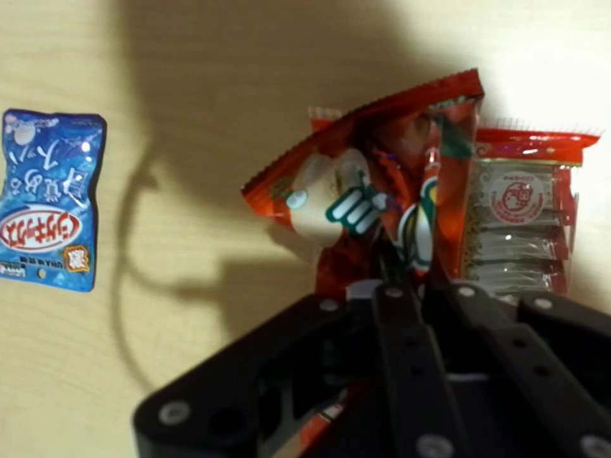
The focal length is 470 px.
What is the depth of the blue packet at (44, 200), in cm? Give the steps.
Physical span ≈ 11.7 cm
Edges: (38, 282), (52, 114)
Span in pixels = √((52 - 38)² + (282 - 114)²) = 169 px
Depth = focal length · physical span / span in pixels = 470 · 11.7 / 169 = 32.5 cm
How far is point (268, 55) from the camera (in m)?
0.287
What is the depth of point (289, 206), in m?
0.160
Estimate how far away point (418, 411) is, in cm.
7.6
